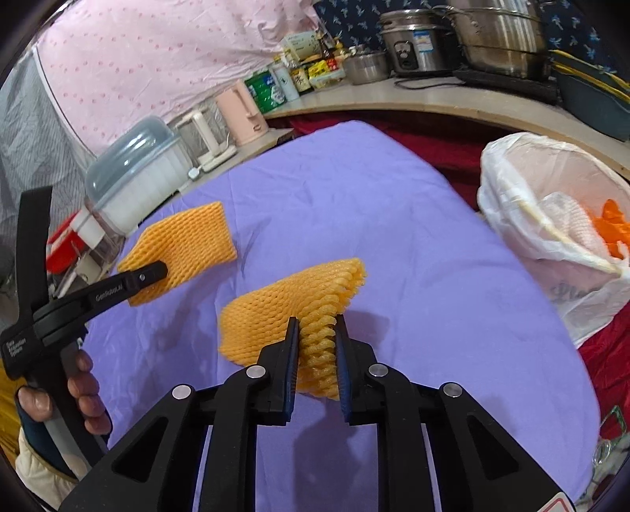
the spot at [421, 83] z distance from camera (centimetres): 49.2
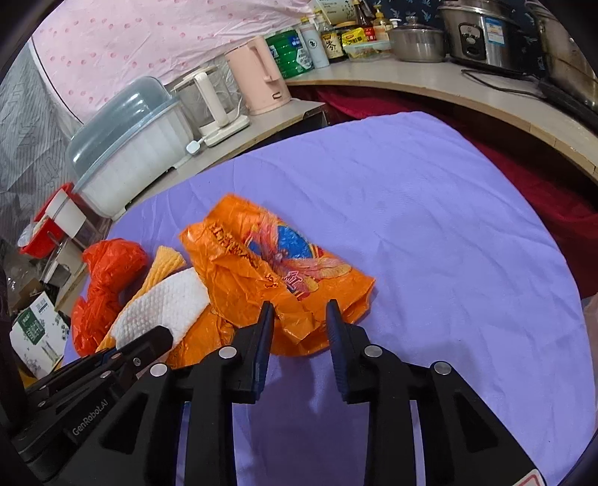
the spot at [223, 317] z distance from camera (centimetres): 14.0
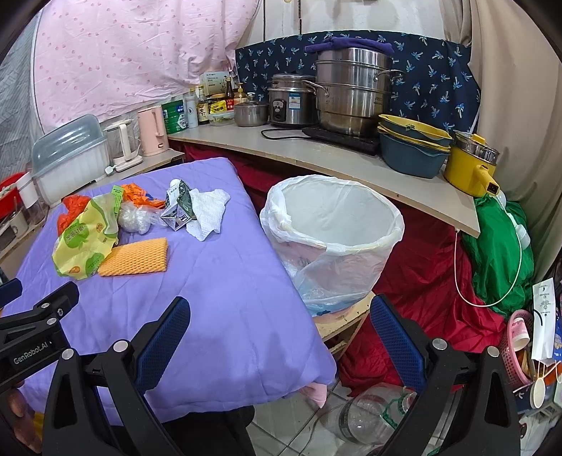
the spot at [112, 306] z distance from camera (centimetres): 23.8
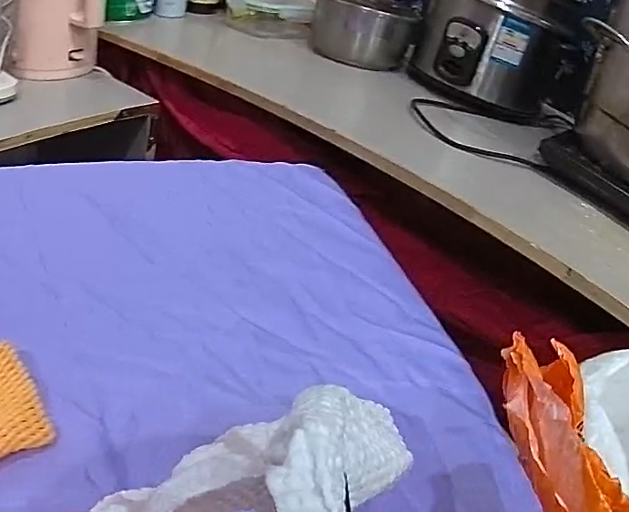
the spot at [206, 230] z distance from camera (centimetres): 47.0
